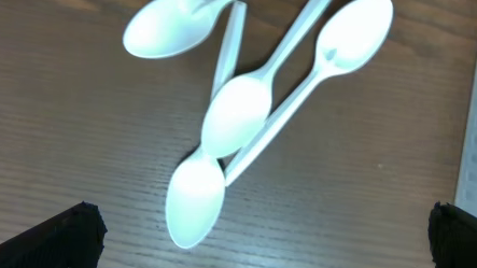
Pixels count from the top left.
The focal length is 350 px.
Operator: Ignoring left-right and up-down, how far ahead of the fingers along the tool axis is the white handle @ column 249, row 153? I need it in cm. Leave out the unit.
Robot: 13.0
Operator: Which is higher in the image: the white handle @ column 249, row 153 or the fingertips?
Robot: The white handle @ column 249, row 153.
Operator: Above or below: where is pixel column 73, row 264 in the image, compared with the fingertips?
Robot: Below.
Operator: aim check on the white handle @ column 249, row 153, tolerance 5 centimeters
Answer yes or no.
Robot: No.
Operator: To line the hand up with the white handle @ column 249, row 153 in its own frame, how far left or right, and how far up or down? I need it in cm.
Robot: left 0.8; down 6.7
